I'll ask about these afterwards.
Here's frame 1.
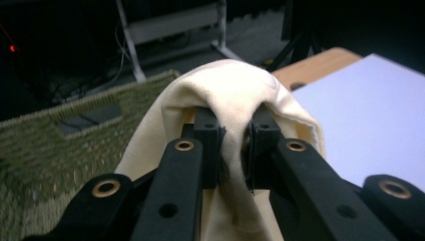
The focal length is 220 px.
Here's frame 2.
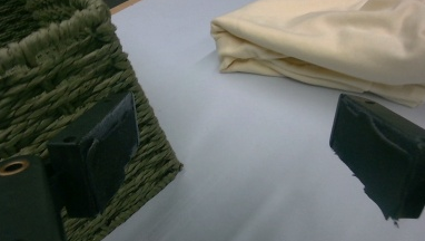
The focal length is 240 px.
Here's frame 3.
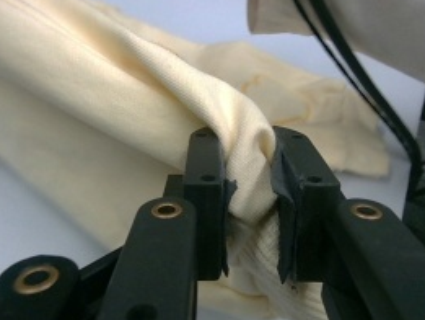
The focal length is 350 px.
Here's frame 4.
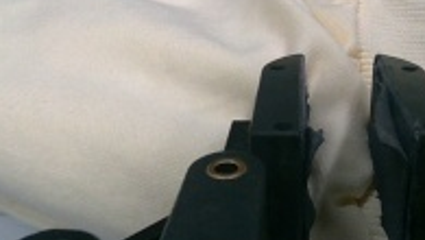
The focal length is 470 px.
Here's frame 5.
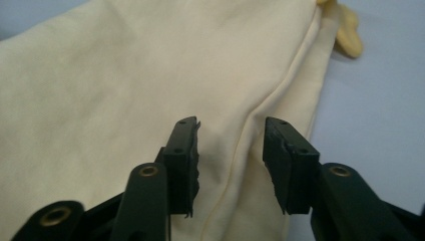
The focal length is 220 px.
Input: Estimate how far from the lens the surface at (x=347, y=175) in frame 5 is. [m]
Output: 0.068 meters.
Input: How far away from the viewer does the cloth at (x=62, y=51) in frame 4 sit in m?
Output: 0.126 meters.
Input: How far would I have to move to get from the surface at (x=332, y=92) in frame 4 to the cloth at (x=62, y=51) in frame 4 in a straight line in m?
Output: 0.068 meters.
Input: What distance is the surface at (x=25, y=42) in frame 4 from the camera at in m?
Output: 0.129 meters.
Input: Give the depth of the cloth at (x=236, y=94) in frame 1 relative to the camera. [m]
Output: 0.100 meters.
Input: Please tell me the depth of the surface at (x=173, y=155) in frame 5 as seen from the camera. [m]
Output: 0.074 meters.
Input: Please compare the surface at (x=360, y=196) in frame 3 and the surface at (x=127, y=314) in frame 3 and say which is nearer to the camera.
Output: The surface at (x=127, y=314) in frame 3.
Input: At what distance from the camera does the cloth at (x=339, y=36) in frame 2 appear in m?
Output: 0.176 meters.
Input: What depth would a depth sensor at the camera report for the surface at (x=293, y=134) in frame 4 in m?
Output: 0.078 meters.
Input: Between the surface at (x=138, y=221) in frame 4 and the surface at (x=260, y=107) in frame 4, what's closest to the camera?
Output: The surface at (x=260, y=107) in frame 4.
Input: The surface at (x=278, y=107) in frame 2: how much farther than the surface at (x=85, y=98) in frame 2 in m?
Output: 0.096 meters.
